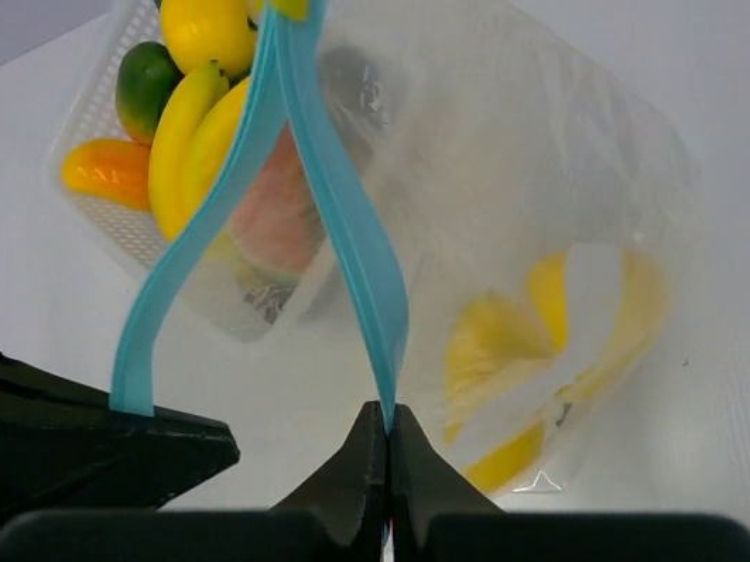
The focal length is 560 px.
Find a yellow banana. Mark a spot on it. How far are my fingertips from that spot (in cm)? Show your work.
Where the fingertips would meet: at (387, 417), depth ≈ 14.9 cm
Yellow banana: at (205, 85), depth ≈ 43.4 cm
Ahead = object depth - fingertip depth = 43.4 - 14.9 = 28.5 cm
Right of the fingertips ≈ -14.7 cm
Down from the fingertips ≈ -22.5 cm
Straight-line distance = √(ahead² + right² + down²) = √(28.5² + (-14.7)² + (-22.5)²) = 39.2 cm
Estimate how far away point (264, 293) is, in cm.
45.5
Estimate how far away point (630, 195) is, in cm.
41.8
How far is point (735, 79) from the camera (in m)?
0.396
